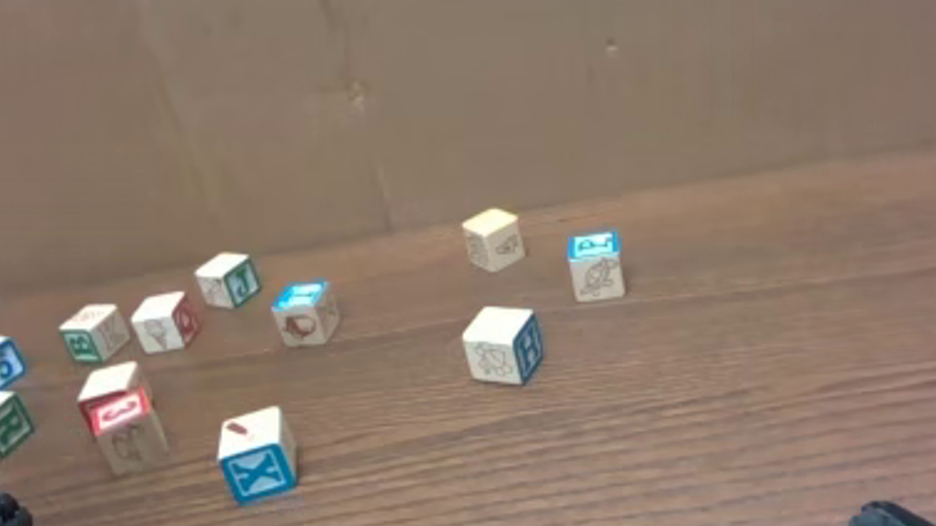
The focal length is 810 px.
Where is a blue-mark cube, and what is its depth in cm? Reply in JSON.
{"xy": [255, 457], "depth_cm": 39.0}
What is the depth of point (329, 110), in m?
0.62
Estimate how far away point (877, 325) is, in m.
0.41
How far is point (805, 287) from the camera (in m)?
0.45
